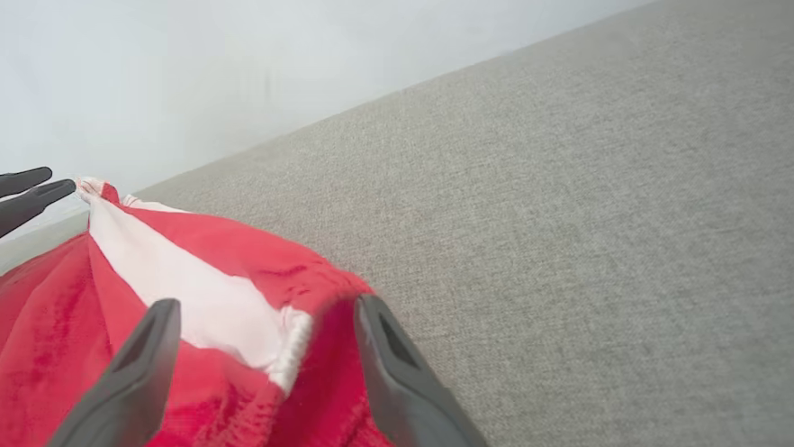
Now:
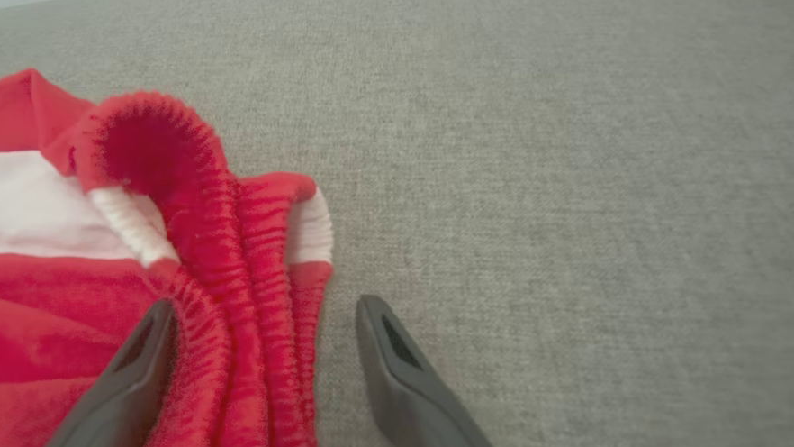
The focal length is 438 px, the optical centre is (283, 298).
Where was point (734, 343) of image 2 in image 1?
[531, 432]
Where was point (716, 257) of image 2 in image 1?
[527, 360]
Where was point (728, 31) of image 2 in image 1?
[581, 142]
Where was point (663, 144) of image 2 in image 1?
[501, 267]
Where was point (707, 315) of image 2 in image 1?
[513, 411]
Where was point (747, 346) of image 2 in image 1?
[542, 433]
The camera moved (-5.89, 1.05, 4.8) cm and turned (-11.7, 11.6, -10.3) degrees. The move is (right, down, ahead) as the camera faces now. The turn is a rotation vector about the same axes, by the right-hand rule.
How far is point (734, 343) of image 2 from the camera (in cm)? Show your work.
In image 1: (531, 432)
Lens distortion: too large to triangulate
Depth by eye ~ 9.0 cm
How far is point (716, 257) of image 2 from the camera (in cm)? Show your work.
In image 1: (527, 360)
Lens distortion: too large to triangulate
Depth by eye ~ 10.1 cm
